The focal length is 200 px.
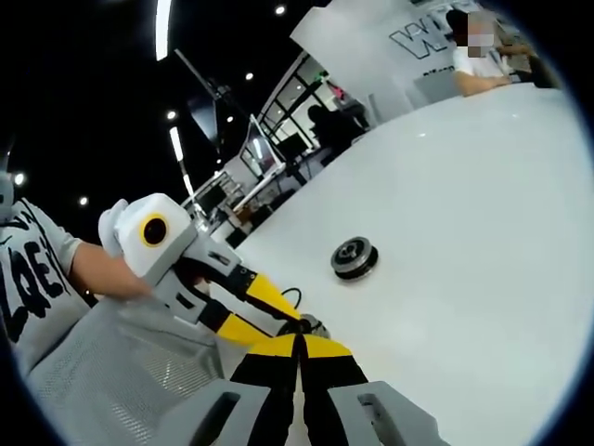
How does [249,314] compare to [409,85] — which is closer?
[249,314]

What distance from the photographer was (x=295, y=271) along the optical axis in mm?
247

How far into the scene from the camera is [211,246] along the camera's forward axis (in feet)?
0.565

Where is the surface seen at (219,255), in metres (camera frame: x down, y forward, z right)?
(0.018, 0.168, -0.073)

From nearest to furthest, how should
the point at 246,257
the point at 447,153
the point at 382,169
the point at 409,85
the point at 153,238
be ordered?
the point at 153,238 → the point at 447,153 → the point at 382,169 → the point at 246,257 → the point at 409,85

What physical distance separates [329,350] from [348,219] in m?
0.204

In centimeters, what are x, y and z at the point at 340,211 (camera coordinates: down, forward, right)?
(-3.8, 30.5, 6.5)

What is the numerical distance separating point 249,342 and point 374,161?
41.4cm

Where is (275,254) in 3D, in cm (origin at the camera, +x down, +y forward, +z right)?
(3.3, 34.2, -4.2)

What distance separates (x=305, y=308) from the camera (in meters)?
0.179

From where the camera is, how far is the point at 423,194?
0.188 m

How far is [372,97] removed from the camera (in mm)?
1473

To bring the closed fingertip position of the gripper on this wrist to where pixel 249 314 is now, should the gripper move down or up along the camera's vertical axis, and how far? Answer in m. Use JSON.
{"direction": "down", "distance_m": 0.042}

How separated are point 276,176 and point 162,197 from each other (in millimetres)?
563

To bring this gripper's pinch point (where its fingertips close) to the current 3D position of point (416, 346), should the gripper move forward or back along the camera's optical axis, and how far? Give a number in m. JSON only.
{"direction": "back", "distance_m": 0.040}

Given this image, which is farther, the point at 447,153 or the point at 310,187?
the point at 310,187

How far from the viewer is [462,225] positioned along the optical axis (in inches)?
4.74

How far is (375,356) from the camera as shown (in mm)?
99

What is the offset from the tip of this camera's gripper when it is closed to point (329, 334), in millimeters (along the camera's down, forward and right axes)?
(14, 11, 19)

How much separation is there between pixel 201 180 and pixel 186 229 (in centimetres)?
390.9

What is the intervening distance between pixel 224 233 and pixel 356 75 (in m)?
2.686

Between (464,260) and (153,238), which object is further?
(153,238)

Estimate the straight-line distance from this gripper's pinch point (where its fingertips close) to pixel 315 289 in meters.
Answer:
0.070

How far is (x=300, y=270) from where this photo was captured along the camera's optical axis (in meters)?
0.240

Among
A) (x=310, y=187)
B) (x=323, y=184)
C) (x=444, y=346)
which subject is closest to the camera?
(x=444, y=346)

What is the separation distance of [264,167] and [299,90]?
263.1 cm

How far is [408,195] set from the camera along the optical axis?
0.206m
